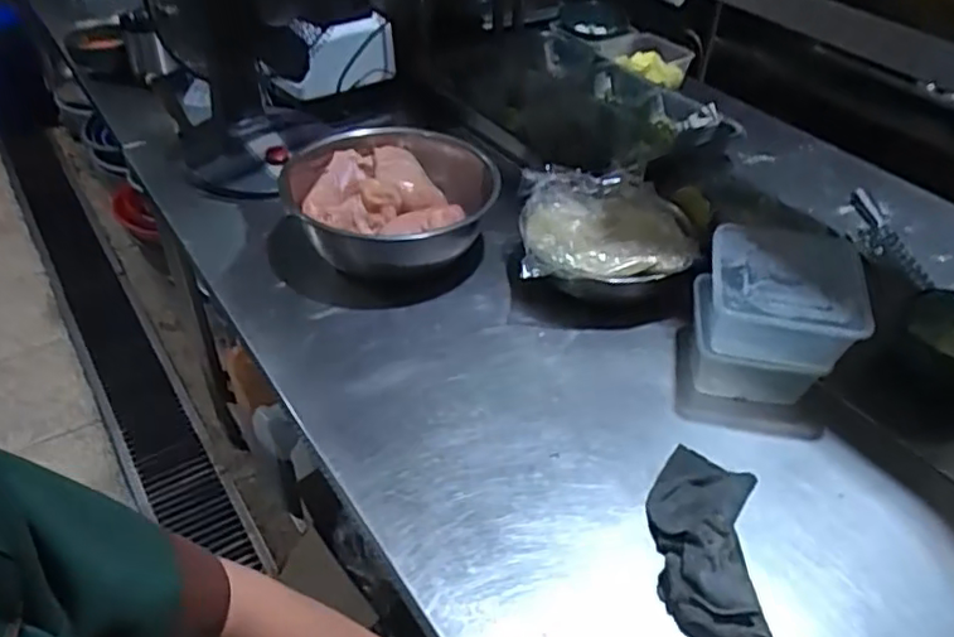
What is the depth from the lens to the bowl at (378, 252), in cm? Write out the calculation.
Edges: (279, 190), (500, 190)
True span parallel to the image plane: about 35.0 cm
Span in the image = 500 - 279 = 221 px
Focal length: about 710 px
Distance from the camera = focal length * true span / span in the image = 710 * 35.0 / 221 = 112.4 cm
